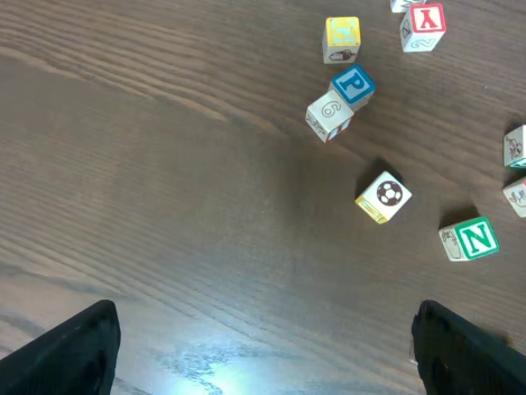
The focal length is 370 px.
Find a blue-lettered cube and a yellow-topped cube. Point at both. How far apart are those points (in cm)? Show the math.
Blue-lettered cube: at (353, 85), depth ≈ 32.3 cm
Yellow-topped cube: at (341, 39), depth ≈ 33.4 cm
Offset across the image ≈ 4.6 cm
Depth offset = 33.4 − 32.3 = 1.1 cm
Straight-line distance = √(offset across the image² + depth offset²) = √(4.6² + 1.1²) = 4.7 cm
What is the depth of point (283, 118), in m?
0.352
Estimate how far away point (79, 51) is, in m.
0.377
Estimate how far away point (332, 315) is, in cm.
31.4
